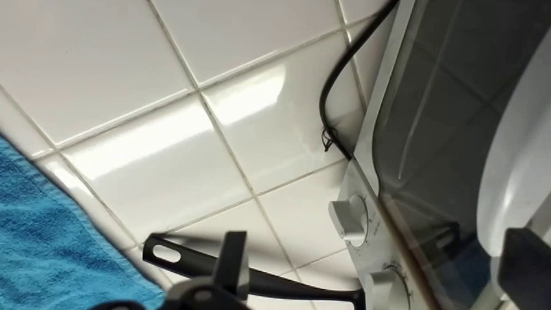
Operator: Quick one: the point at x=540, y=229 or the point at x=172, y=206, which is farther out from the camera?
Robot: the point at x=172, y=206
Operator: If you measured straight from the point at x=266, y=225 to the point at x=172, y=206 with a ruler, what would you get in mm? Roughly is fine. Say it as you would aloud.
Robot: ninety millimetres
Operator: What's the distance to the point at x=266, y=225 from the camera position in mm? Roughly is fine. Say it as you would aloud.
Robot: four hundred forty-four millimetres
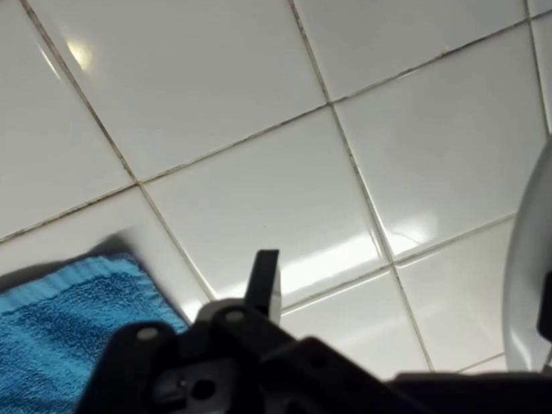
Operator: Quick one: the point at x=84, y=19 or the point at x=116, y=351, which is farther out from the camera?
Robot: the point at x=84, y=19
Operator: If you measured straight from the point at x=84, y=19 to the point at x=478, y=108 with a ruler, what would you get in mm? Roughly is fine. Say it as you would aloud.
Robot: two hundred seven millimetres
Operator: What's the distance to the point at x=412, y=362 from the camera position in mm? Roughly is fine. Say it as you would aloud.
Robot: three hundred forty-nine millimetres
